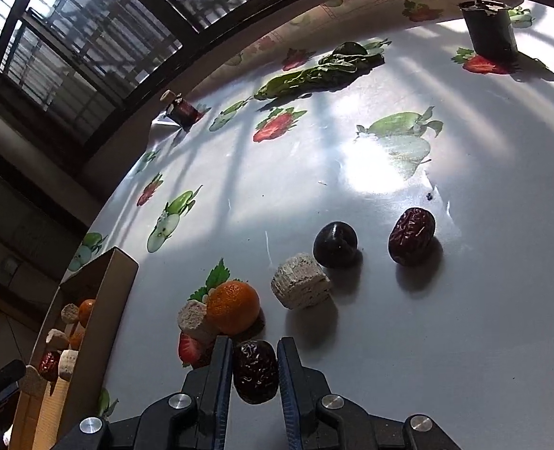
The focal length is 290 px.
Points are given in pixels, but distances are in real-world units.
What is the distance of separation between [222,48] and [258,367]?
131.1 cm

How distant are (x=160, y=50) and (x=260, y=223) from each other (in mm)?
1501

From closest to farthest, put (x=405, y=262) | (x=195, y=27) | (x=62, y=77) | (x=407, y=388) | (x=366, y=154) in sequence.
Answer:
1. (x=407, y=388)
2. (x=405, y=262)
3. (x=366, y=154)
4. (x=195, y=27)
5. (x=62, y=77)

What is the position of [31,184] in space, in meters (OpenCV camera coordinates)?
(-1.561, -0.334, 1.398)

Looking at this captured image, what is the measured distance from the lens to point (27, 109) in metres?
1.43

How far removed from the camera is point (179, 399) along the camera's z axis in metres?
0.07

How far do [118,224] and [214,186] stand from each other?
268 mm

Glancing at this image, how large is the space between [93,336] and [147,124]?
58.39 inches

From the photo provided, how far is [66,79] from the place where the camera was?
4.412 ft

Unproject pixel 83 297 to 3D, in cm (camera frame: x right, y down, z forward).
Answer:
(-29.0, 10.0, 36.2)

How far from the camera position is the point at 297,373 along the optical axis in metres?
0.09

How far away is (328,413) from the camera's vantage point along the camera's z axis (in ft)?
0.21

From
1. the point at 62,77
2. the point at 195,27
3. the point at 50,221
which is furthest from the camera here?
the point at 50,221

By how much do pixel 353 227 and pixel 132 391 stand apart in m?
0.21

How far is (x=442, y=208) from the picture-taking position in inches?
5.94

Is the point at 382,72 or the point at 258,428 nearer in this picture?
the point at 258,428

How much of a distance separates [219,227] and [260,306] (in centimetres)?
10.8

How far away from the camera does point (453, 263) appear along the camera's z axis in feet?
0.42

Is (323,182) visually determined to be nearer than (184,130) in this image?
Yes

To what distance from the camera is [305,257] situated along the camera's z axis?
0.15 meters

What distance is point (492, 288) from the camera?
0.11 metres

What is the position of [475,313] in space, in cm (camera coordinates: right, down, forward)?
(9.1, 3.5, 10.6)
